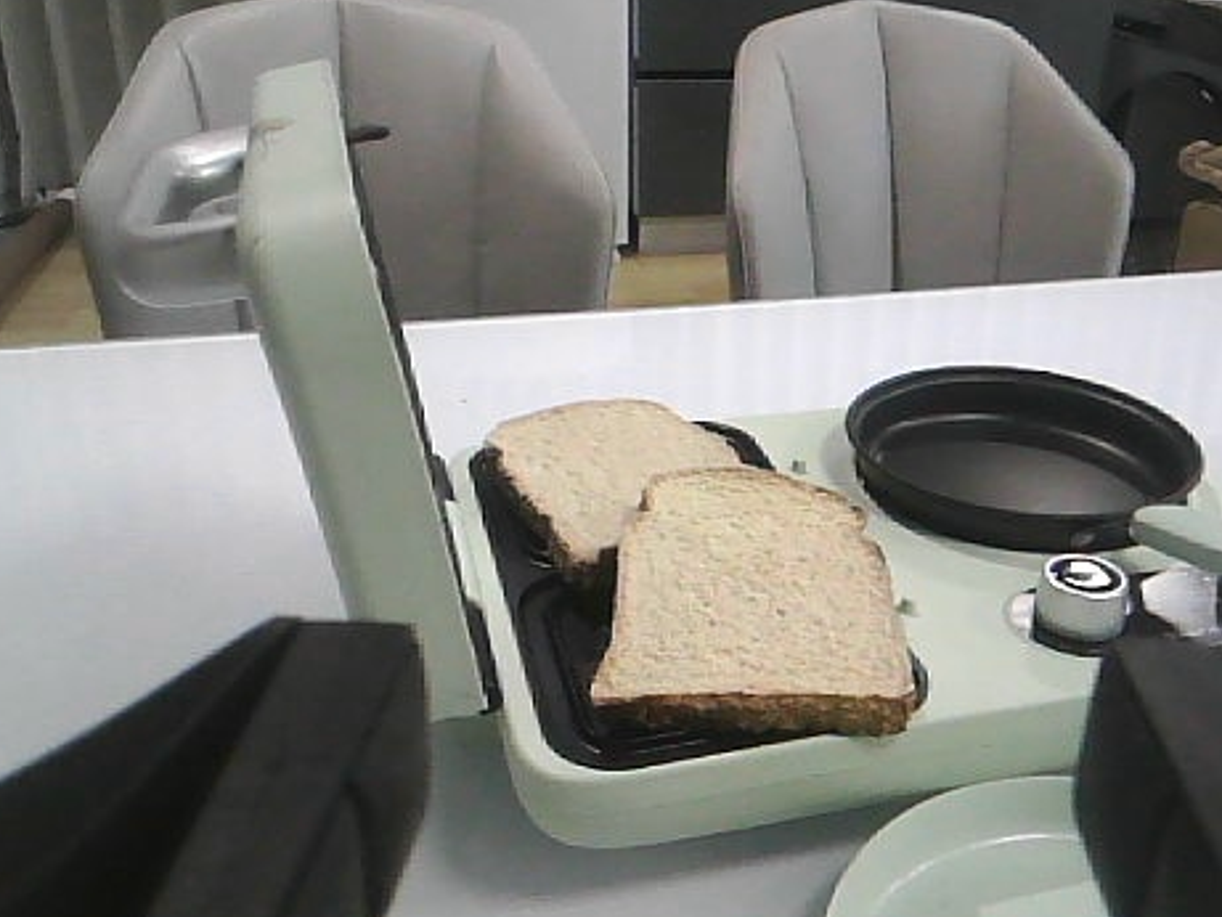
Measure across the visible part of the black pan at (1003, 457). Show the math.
Real size ≈ 15.8 cm
Edges: (851, 444), (1200, 476)
Apparent size = √((1200 − 851)² + (476 − 444)²) = 350 px
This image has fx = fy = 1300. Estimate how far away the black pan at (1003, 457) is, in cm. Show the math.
Distance from the camera = focal length × real size ÷ apparent size = 1300 × 15.8 ÷ 350 = 58.7 cm
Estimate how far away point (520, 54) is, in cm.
132.5
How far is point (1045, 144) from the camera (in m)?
1.45
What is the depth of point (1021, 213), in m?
1.48
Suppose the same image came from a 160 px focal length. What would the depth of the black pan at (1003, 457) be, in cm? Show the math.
Distance from the camera = focal length × real size ÷ apparent size = 160 × 15.8 ÷ 350 = 7.2 cm
